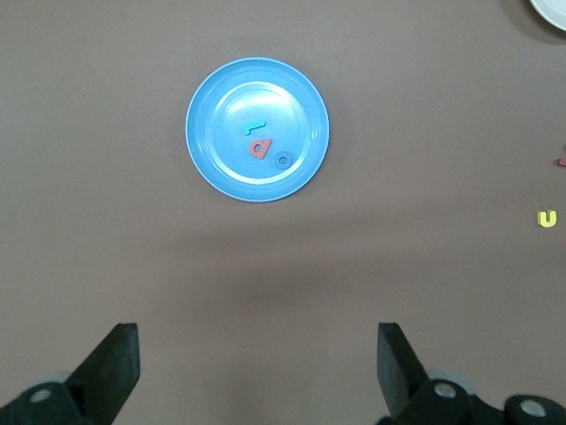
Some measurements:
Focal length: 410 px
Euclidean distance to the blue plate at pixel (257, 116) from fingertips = 43.7 centimeters
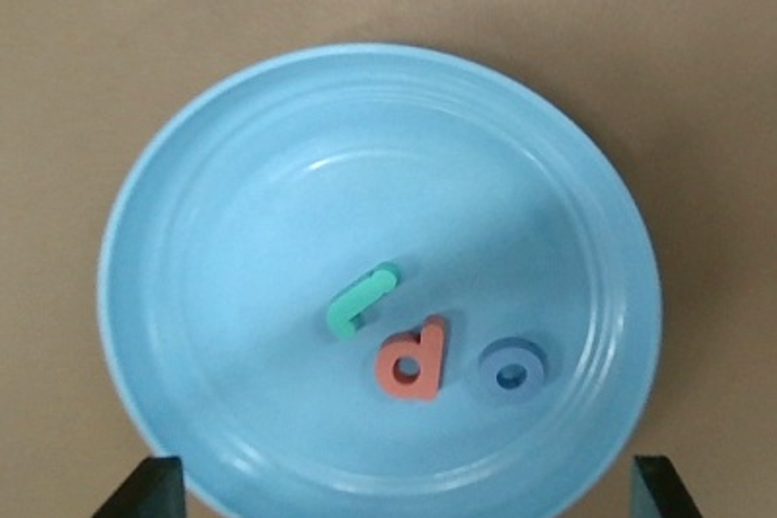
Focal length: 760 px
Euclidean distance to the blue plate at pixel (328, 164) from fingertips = 13.4 centimeters
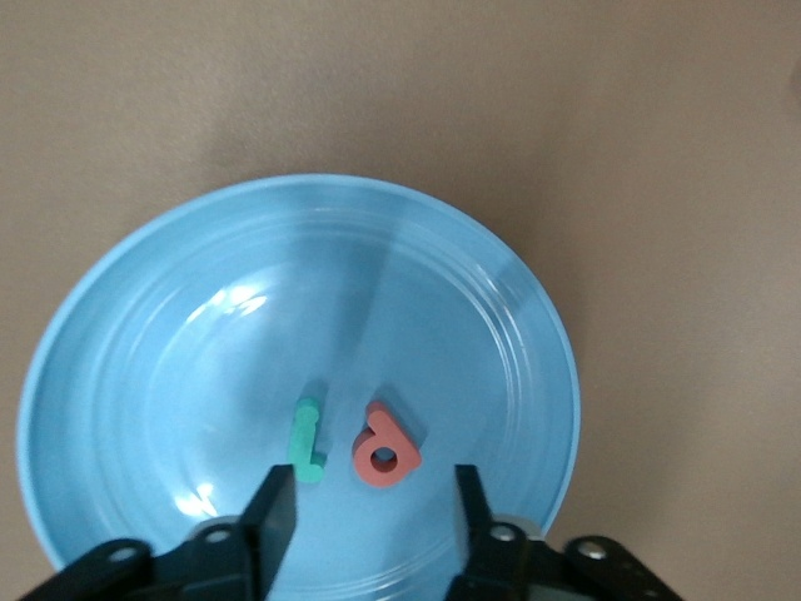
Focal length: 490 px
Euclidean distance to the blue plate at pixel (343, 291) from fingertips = 7.2 centimeters
